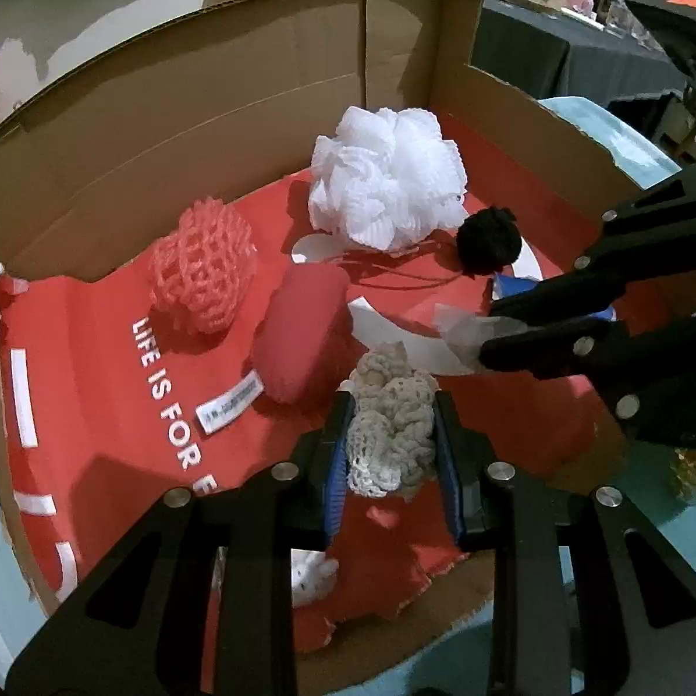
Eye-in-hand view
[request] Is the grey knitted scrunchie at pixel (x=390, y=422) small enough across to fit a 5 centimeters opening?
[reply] yep
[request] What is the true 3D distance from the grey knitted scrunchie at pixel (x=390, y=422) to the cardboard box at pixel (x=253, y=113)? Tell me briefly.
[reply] About 19.7 centimeters apart.
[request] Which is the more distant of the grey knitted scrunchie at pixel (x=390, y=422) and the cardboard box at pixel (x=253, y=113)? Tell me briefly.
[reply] Probably the cardboard box.
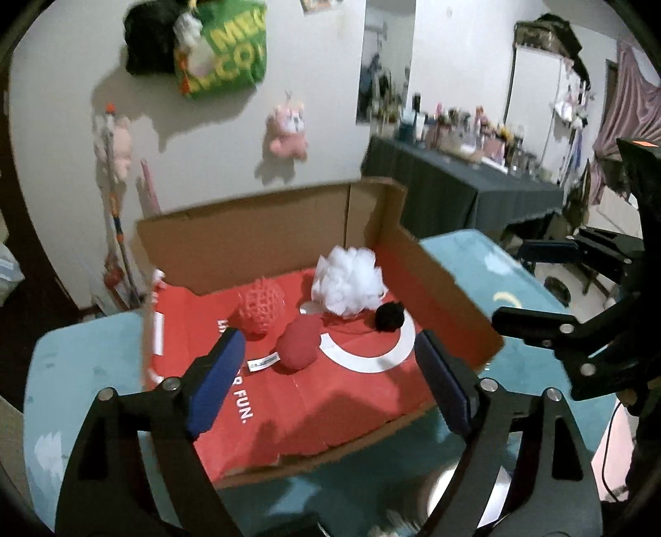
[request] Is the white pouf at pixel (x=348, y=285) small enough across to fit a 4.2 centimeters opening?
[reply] nope
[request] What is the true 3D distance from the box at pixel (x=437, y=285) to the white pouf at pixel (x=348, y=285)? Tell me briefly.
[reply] About 12.1 centimeters apart.
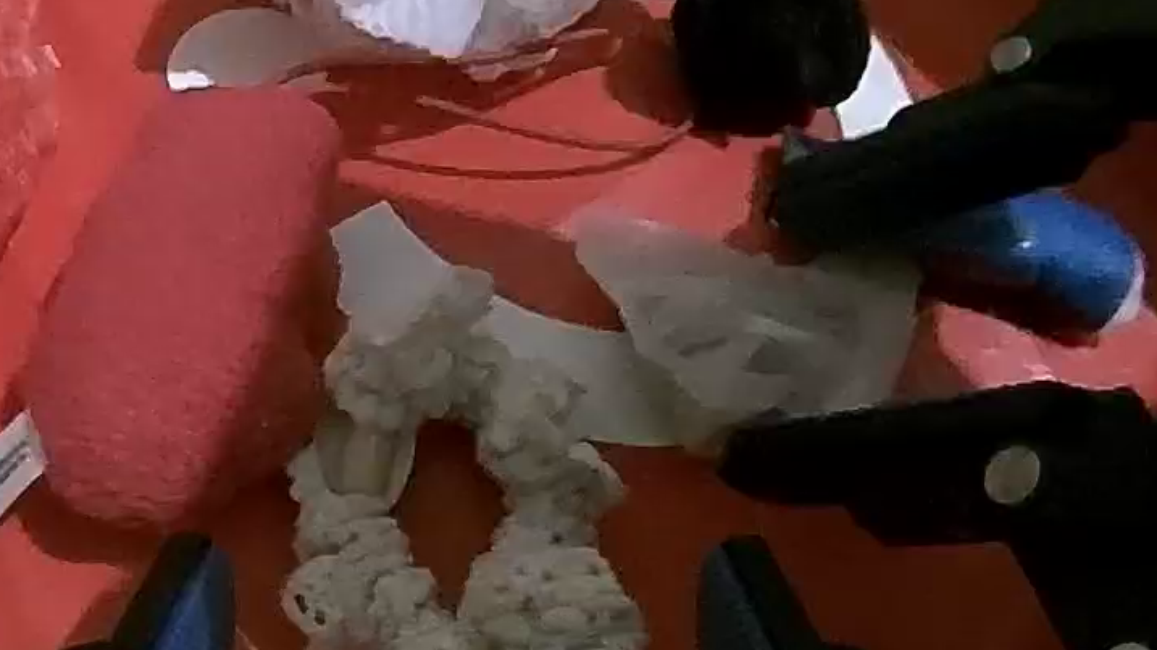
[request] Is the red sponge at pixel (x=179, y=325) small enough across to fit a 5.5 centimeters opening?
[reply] yep
